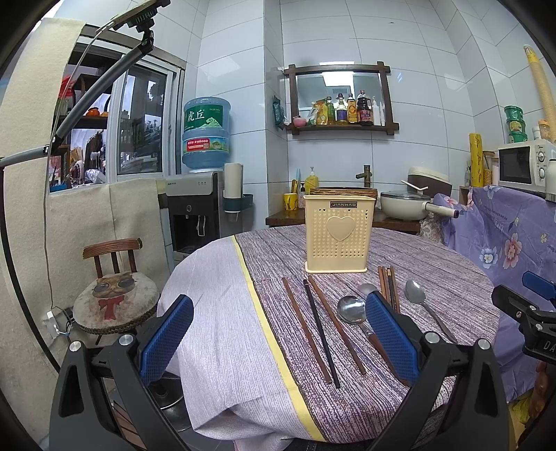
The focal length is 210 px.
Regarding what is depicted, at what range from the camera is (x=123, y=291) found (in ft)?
1.68

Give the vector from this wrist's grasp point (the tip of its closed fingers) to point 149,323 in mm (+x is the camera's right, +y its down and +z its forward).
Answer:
(-56, 5, -56)

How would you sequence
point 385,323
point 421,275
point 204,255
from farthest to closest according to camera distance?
point 204,255 > point 421,275 > point 385,323

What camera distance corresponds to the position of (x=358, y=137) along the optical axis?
4.129ft

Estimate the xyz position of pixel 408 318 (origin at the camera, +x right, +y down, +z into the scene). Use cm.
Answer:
(5.7, 3.8, 7.6)

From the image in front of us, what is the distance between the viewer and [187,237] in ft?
3.48

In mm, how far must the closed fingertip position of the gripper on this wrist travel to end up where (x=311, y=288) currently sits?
253

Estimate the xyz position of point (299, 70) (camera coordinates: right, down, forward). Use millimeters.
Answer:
(146, -1175, 1211)

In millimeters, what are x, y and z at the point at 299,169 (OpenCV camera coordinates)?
(137, -433, 1401)

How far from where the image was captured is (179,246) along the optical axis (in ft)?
3.52

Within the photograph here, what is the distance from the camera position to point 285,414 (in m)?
0.14

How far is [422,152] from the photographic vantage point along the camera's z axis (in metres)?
1.13

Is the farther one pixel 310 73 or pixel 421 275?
pixel 310 73

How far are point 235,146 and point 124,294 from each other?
0.95 meters

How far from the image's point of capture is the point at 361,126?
1.15 metres

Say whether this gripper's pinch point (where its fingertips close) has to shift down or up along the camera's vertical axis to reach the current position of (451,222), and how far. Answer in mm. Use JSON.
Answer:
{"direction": "up", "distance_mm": 83}

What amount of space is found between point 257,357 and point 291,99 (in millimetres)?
1550

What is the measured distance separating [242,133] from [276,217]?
51.6 cm

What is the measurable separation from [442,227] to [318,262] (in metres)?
0.78

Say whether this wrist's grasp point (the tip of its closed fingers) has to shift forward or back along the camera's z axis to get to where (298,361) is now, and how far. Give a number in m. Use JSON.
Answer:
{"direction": "forward", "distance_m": 0.072}

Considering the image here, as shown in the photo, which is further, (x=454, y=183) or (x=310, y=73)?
(x=310, y=73)

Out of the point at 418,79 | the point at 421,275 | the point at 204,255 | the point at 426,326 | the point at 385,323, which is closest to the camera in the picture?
the point at 385,323

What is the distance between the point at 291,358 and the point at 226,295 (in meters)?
0.18

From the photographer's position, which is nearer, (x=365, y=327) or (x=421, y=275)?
(x=365, y=327)

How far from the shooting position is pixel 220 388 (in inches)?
6.41

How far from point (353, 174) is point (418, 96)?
2.639 feet

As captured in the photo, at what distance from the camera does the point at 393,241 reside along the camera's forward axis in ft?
2.01
